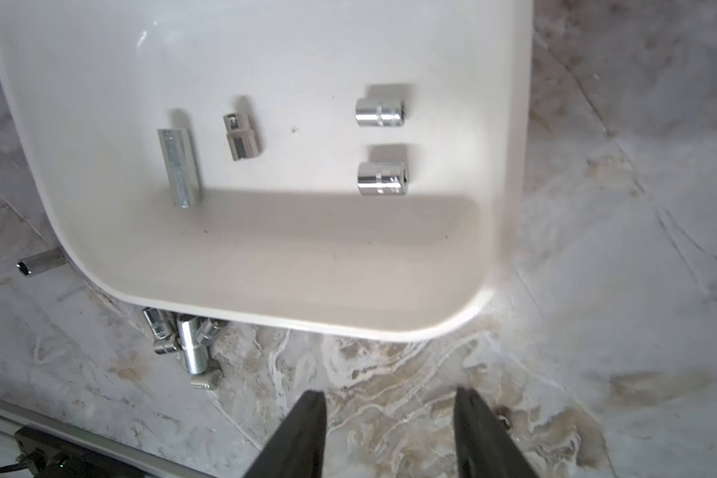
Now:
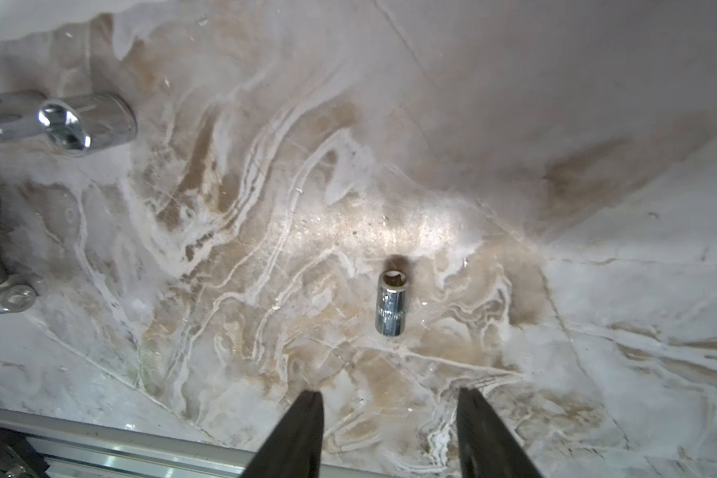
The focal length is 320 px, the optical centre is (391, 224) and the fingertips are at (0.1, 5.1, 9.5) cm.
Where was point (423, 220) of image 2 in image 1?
[526, 389]
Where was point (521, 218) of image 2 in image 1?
[591, 401]
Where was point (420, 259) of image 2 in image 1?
[519, 411]
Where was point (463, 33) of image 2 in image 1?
[569, 303]
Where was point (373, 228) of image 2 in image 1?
[491, 386]
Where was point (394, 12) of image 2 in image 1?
[530, 285]
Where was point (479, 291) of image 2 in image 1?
[557, 439]
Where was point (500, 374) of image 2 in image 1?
out of view
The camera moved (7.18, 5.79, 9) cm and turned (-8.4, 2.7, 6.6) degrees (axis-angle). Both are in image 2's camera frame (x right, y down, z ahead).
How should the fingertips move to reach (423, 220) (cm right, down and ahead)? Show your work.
In image 1: (526, 389)
Lens distortion: small, but non-square pixels can throw off triangulation
Depth ≈ 12.8 cm
Right of the camera = (x − centre x) × depth / focal length = (423 − 391) × 12.8 / 320 = 1.3 cm
Down from the camera = (y − centre y) × depth / focal length = (220 − 224) × 12.8 / 320 = -0.2 cm
Offset = (right, down, depth) − fingertips = (1.3, -0.2, 12.8) − (0.1, 5.1, 9.5) = (1.2, -5.3, 3.3) cm
Between the fingers? no
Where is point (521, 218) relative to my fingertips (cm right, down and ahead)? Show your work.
In image 1: (591, 401)
Lens distortion: small, but non-square pixels can throw off triangulation
Depth ≈ 12.0 cm
Right of the camera = (x − centre x) × depth / focal length = (521 − 391) × 12.0 / 320 = 4.9 cm
Down from the camera = (y − centre y) × depth / focal length = (218 − 224) × 12.0 / 320 = -0.2 cm
Offset = (right, down, depth) − fingertips = (4.9, -0.2, 12.0) − (0.1, 5.1, 9.5) = (4.8, -5.3, 2.5) cm
Between the fingers? no
